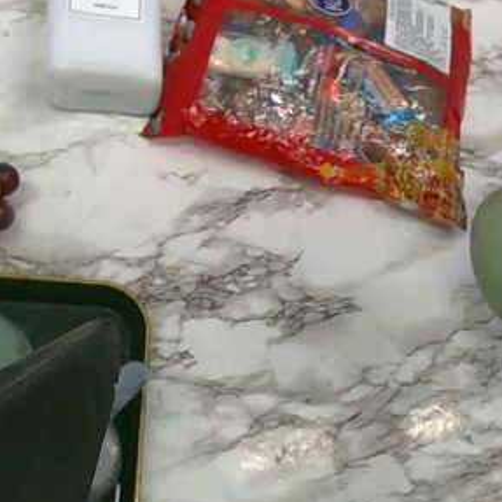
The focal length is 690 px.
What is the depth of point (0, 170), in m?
0.41
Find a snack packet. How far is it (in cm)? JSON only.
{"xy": [312, 63], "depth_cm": 50.6}
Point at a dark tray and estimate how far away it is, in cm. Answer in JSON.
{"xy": [48, 308], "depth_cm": 41.6}
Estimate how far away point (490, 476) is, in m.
0.47
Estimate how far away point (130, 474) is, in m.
0.38
